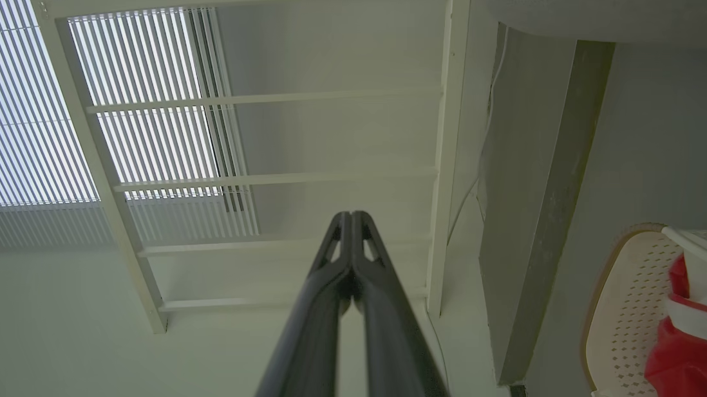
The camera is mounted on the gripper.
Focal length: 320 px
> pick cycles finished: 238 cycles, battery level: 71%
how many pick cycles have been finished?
238 cycles
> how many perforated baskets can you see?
there's one perforated basket.
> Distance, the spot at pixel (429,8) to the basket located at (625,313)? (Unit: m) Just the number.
0.652
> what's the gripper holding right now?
nothing
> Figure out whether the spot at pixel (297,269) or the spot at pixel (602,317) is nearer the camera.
spot at pixel (602,317)
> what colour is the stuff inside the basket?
red and white
